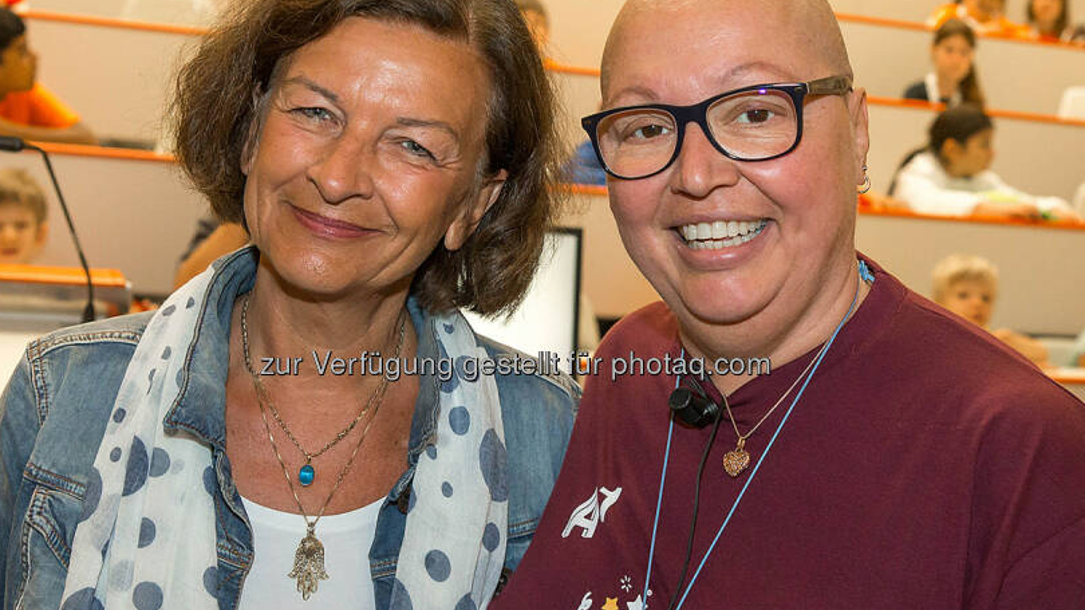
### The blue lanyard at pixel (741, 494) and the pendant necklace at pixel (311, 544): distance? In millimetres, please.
approximately 264 mm

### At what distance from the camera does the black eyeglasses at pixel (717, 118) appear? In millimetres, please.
approximately 885 mm

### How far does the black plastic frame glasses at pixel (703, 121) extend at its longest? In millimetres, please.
approximately 139 mm

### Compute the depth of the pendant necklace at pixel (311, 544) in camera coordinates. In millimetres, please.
approximately 983 mm

